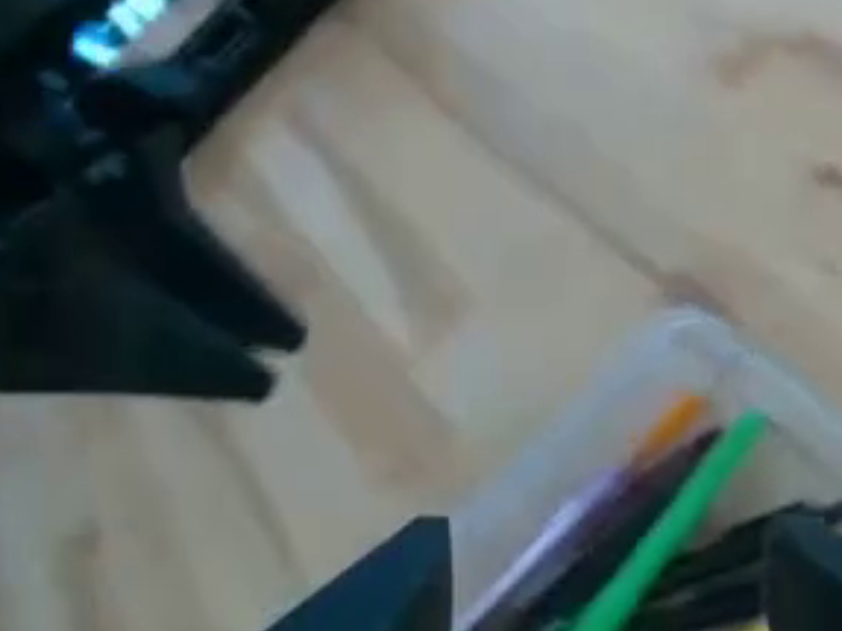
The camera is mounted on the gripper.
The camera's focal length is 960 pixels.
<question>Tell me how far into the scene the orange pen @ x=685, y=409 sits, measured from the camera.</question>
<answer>34.0 cm, roughly.</answer>
